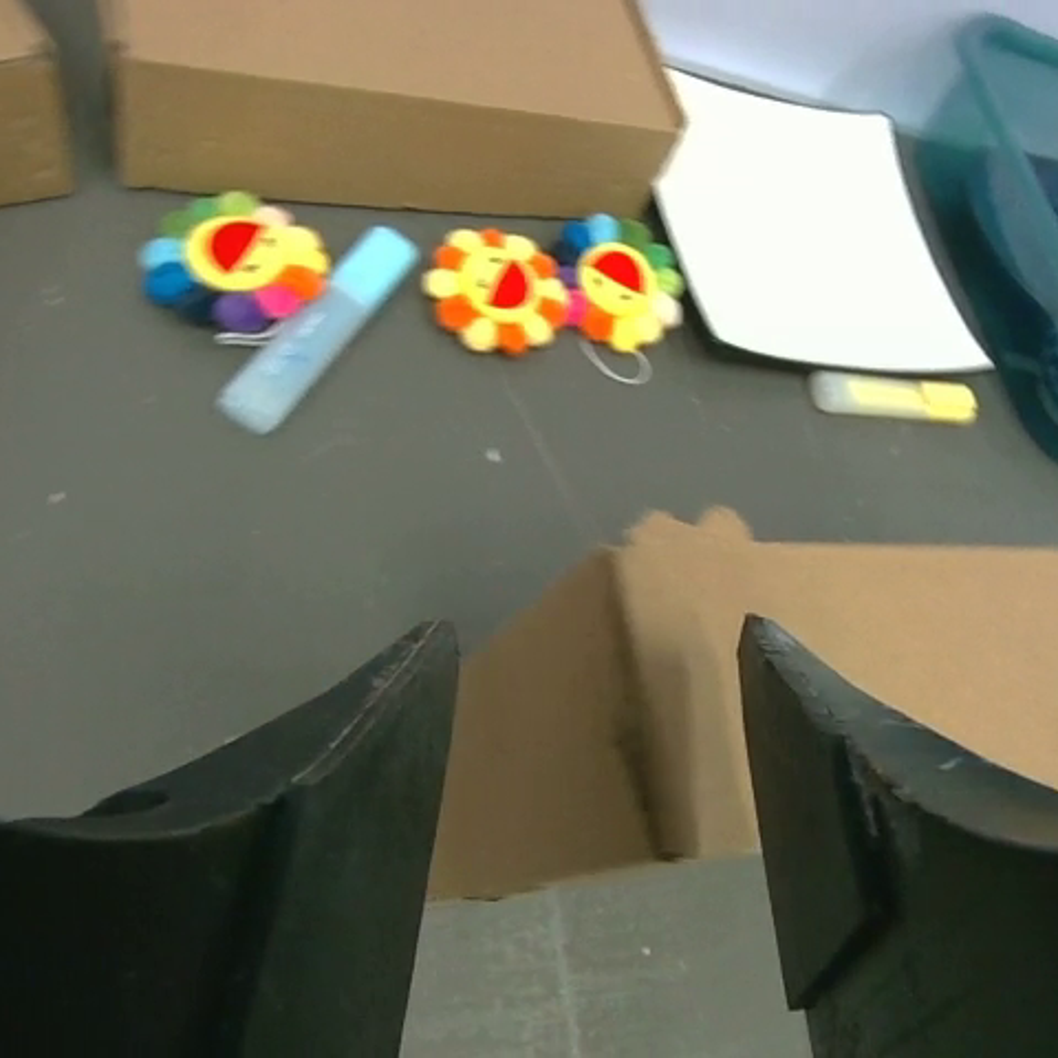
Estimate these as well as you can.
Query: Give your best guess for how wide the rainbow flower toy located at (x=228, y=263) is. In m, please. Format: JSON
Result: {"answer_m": 0.067}
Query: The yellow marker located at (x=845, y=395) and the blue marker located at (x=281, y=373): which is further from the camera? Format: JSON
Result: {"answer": "yellow marker"}
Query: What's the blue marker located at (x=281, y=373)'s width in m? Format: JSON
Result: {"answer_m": 0.022}
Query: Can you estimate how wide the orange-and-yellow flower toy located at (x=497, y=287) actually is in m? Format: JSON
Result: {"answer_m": 0.069}
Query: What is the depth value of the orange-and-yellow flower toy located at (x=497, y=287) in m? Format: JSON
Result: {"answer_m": 0.398}
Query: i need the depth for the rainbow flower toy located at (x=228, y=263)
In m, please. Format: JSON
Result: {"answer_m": 0.347}
